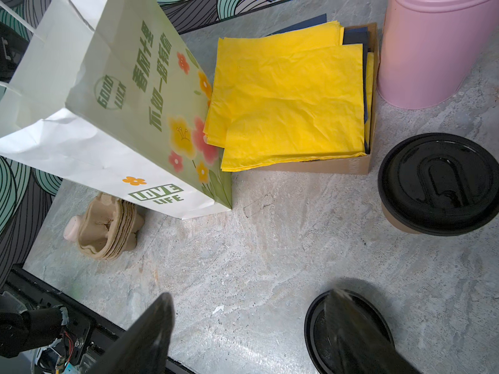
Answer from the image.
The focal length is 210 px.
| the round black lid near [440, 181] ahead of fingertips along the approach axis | 97 mm. |
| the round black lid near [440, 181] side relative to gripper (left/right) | Right. |
